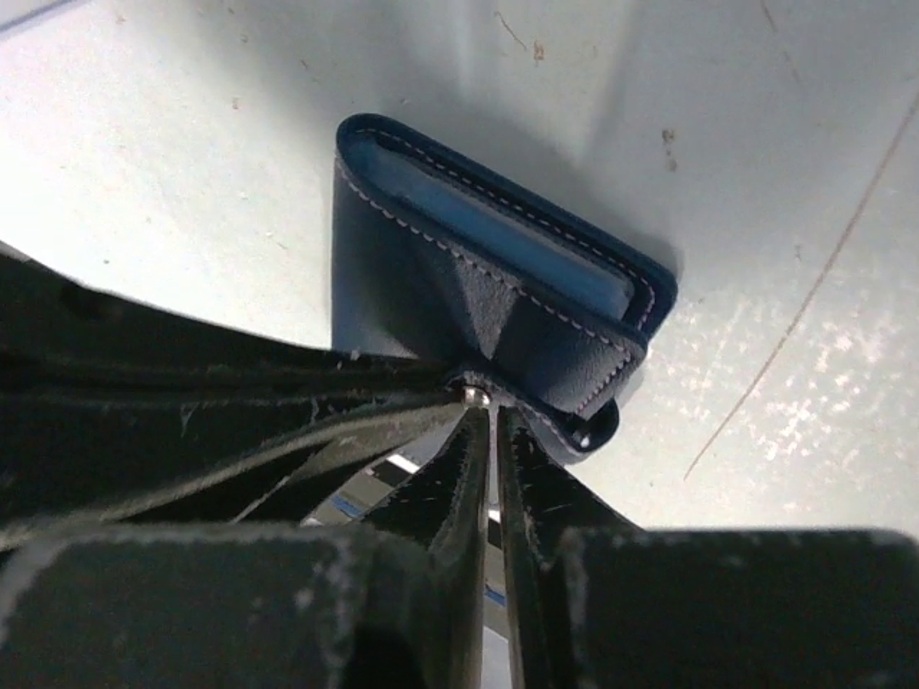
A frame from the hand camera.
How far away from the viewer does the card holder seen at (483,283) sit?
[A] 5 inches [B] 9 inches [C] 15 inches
A
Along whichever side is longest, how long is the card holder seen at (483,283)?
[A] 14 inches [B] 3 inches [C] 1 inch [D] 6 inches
B
